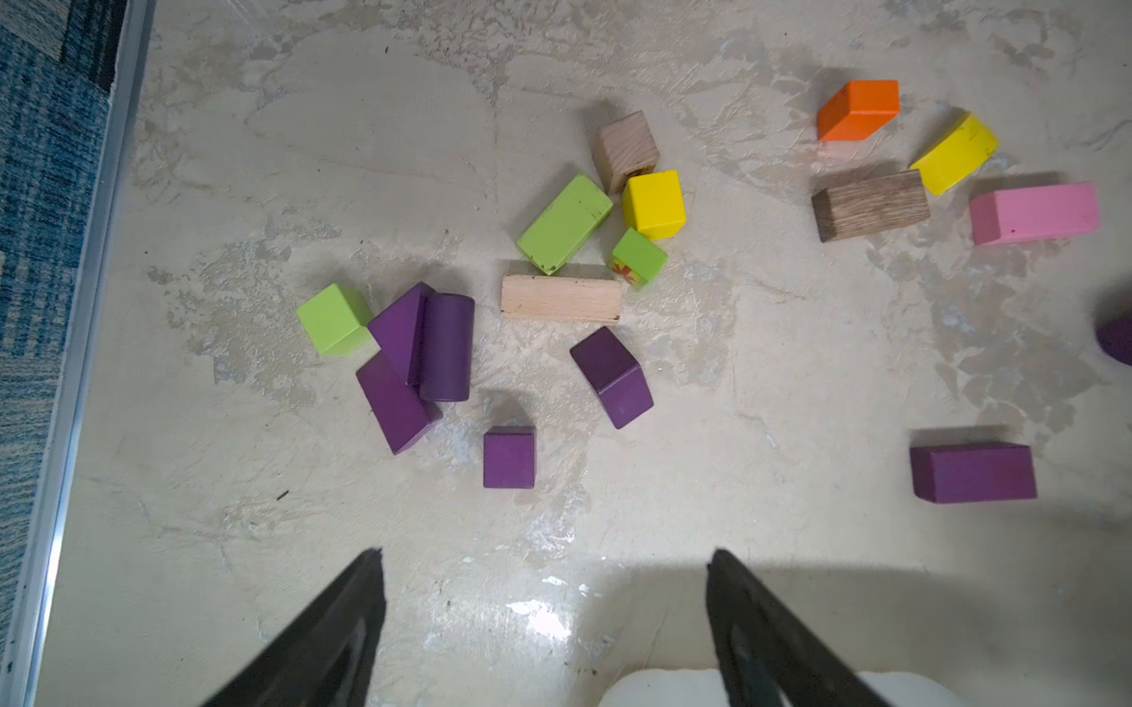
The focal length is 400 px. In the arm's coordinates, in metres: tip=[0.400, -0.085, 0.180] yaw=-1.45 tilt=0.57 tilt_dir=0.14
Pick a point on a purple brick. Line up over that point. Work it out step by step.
Purple brick: at (968, 472)
Going straight down, the gripper lands at: (550, 454)
Gap right in the picture ≈ 0.247 m
Gap up in the picture ≈ -0.008 m
Picture right, in the arm's axes = (cos(yaw), sin(yaw)) = (cos(-1.45), sin(-1.45)) = (0.121, -0.993)
Picture up, in the arm's axes = (-sin(yaw), cos(yaw)) = (0.993, 0.121)
Move = gap right * picture right + gap up * picture up = 0.247 * (0.121, -0.993) + (-0.008) * (0.993, 0.121) = (0.022, -0.246) m
Target = tip + move = (0.400, -0.085) + (0.022, -0.246) = (0.422, -0.331) m
Length of the move = sqrt(0.022^2 + (-0.246)^2) = 0.247 m
Lined up already (within 0.02 m)? 0.247 >= 0.02, so no
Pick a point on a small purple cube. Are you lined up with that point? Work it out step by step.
Small purple cube: at (509, 443)
Going straight down, the gripper lands at: (550, 454)
Gap right in the picture ≈ -0.024 m
Gap up in the picture ≈ 0.010 m
Picture right, in the arm's axes = (cos(yaw), sin(yaw)) = (cos(-1.45), sin(-1.45)) = (0.121, -0.993)
Picture up, in the arm's axes = (-sin(yaw), cos(yaw)) = (0.993, 0.121)
Move = gap right * picture right + gap up * picture up = -0.024 * (0.121, -0.993) + 0.010 * (0.993, 0.121) = (0.007, 0.025) m
Target = tip + move = (0.400, -0.085) + (0.007, 0.025) = (0.407, -0.060) m
Length of the move = sqrt(0.007^2 + 0.025^2) = 0.026 m
Lined up (within 0.02 m)? 0.026 >= 0.02, so no
